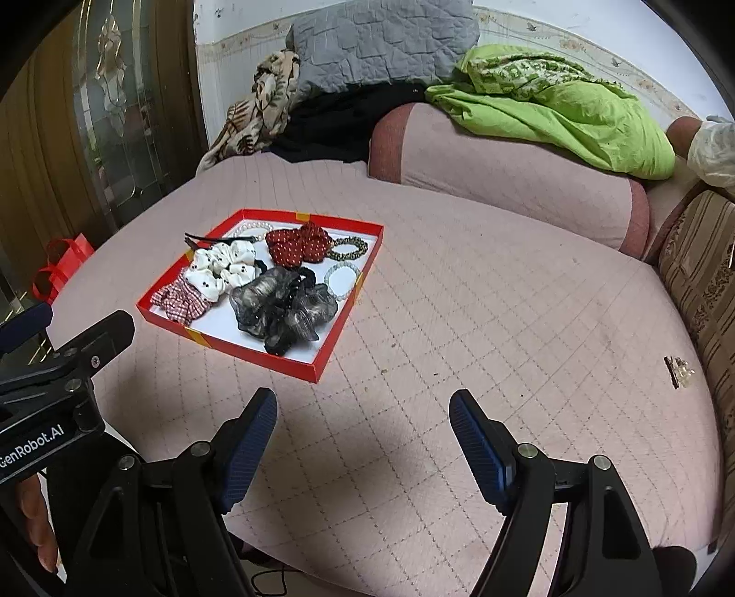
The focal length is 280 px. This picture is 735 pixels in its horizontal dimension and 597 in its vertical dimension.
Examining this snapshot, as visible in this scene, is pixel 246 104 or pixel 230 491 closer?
pixel 230 491

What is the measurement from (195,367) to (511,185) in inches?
27.16

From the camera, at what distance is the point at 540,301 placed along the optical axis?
1.116 ft

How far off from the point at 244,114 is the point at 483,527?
1.054 m

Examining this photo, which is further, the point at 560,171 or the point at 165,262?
the point at 560,171

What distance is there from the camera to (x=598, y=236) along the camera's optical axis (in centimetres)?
49.8

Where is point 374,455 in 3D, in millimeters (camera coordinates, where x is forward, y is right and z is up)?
(204, 10, -111)

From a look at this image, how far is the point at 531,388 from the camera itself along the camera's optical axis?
9.74 inches

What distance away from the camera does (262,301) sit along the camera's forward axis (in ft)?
0.839

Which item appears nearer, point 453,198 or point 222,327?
point 222,327

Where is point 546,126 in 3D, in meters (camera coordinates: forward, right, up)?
(0.424, 0.415, 0.427)

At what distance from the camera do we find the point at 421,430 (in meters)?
0.219

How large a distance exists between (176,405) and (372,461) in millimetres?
193

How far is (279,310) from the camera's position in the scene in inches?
9.97

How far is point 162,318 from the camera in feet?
0.869

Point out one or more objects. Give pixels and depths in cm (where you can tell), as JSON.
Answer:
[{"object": "bolster", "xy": [506, 161], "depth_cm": 51.2}, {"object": "grey sheer scrunchie", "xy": [280, 308], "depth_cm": 25.5}, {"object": "white spotted scrunchie", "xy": [223, 271], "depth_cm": 30.3}, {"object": "clear bead bracelet", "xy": [342, 278]}, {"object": "red dotted scrunchie", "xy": [299, 244], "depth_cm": 34.4}, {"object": "small gold clip", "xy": [678, 370]}]

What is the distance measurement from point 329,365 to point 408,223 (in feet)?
1.008

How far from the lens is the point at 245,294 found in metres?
0.250
